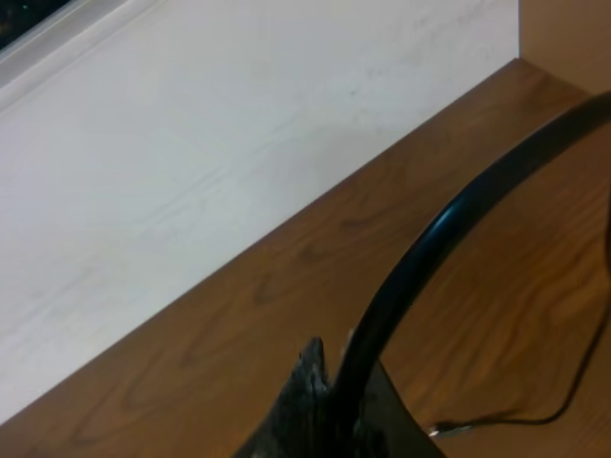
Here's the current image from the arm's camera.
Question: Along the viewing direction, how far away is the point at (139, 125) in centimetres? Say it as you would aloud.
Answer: Forty-seven centimetres

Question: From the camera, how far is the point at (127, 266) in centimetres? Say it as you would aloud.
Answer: Fifty-nine centimetres

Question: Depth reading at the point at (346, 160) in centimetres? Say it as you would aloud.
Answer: Sixty-four centimetres

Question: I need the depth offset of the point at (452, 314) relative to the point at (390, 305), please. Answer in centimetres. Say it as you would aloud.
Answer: Forty-one centimetres

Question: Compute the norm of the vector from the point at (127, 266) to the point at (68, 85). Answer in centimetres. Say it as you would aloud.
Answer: Twenty-six centimetres

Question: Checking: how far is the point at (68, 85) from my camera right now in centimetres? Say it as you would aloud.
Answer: Forty-two centimetres

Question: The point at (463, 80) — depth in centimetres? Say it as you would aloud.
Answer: Sixty-three centimetres

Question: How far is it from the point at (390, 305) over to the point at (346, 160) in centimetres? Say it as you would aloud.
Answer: Fifty-eight centimetres

